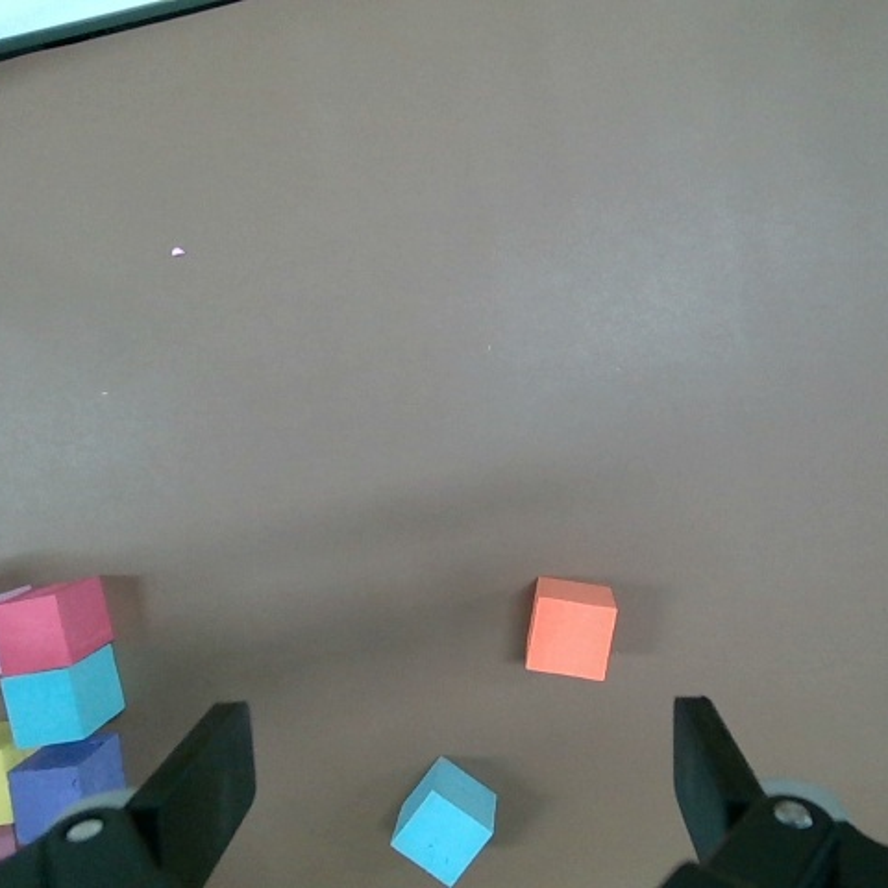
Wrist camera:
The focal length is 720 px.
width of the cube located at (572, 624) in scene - 6.1cm.
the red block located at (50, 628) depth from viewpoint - 56.4cm.
